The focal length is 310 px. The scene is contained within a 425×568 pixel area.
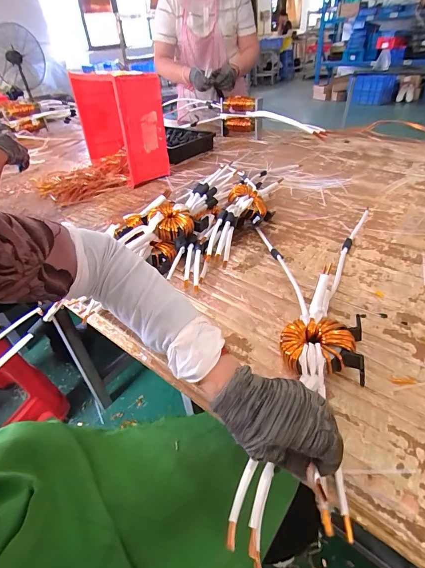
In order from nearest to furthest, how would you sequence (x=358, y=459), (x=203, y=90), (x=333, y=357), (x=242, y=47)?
1. (x=358, y=459)
2. (x=333, y=357)
3. (x=203, y=90)
4. (x=242, y=47)

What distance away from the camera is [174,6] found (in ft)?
4.55

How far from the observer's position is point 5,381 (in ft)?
4.27

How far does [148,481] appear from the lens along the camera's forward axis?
16.47 inches

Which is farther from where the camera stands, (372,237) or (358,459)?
(372,237)

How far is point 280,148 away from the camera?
3.902ft

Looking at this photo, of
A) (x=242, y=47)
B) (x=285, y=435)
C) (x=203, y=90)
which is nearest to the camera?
(x=285, y=435)

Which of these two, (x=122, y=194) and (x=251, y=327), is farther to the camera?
(x=122, y=194)

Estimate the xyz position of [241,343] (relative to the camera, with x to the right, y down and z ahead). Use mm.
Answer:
(44, 91, 476)

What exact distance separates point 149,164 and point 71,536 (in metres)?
0.93

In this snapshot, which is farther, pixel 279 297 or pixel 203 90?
pixel 203 90

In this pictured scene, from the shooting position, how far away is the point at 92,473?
1.328 ft

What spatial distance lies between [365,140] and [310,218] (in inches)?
24.39

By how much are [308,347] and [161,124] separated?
855 millimetres

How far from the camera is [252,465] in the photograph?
31.4cm

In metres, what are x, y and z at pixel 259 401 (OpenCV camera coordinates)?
(0.044, 0.110, 0.296)

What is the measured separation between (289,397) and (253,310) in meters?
0.24

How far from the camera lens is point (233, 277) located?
1.974ft

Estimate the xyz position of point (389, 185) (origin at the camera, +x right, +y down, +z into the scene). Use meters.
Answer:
(0.490, -0.273, 0.865)

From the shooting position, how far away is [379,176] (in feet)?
3.02

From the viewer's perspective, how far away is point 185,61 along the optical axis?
4.731ft

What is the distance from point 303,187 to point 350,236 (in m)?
0.30

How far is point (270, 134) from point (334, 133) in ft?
0.86
